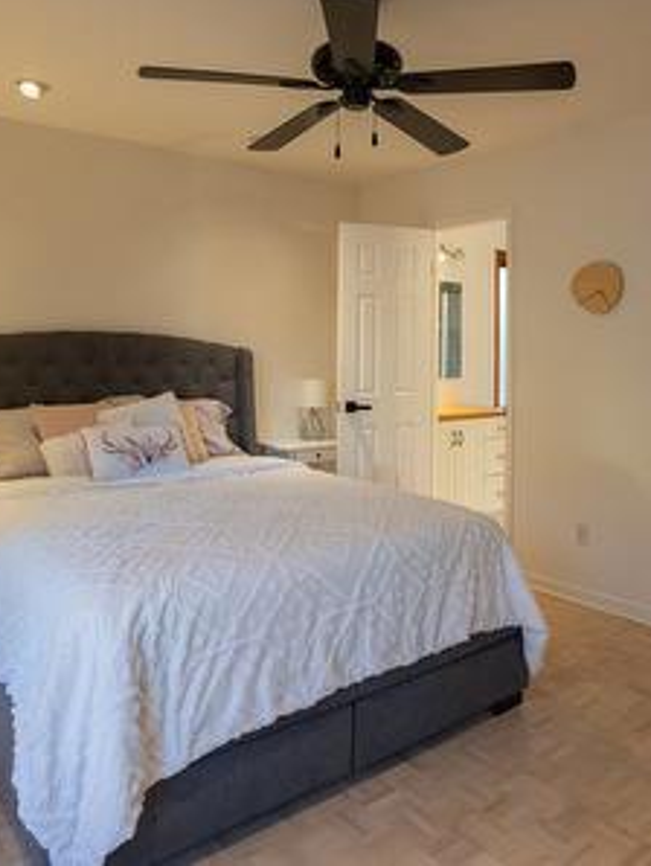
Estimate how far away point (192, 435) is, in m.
3.818
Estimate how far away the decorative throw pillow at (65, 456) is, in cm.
338.9
